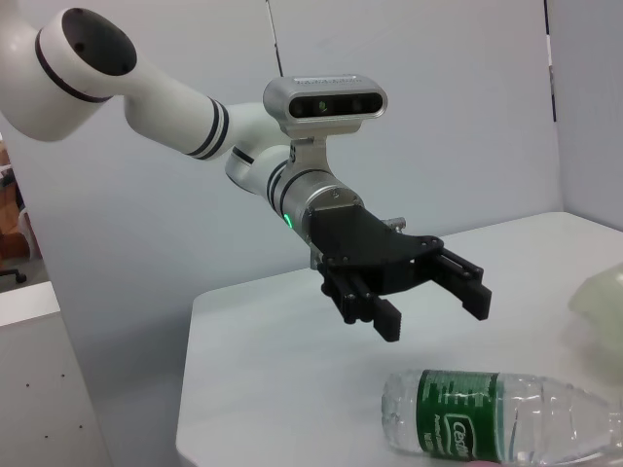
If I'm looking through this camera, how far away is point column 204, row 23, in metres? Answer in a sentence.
By my estimate, point column 204, row 23 is 0.810 m from the camera.
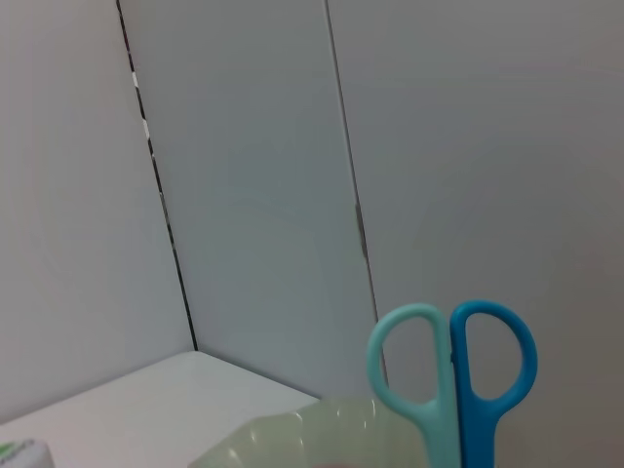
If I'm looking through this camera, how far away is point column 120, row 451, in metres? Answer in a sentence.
By my estimate, point column 120, row 451 is 0.590 m from the camera.
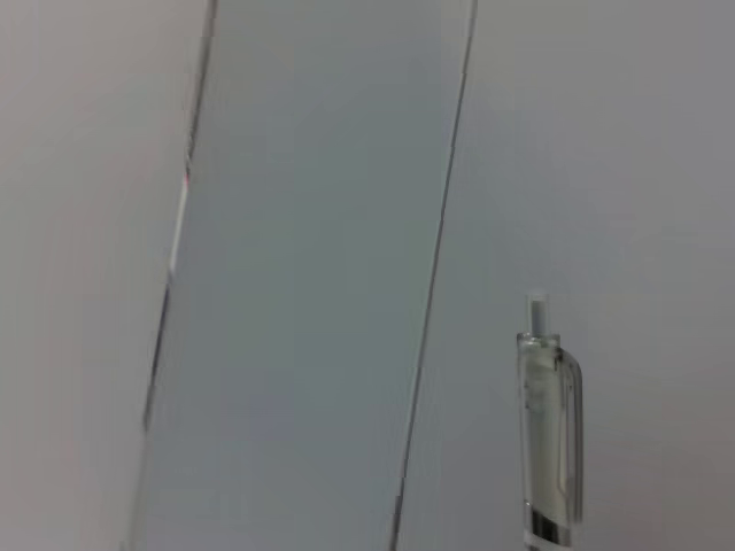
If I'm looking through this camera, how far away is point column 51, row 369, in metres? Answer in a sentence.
By my estimate, point column 51, row 369 is 0.732 m from the camera.
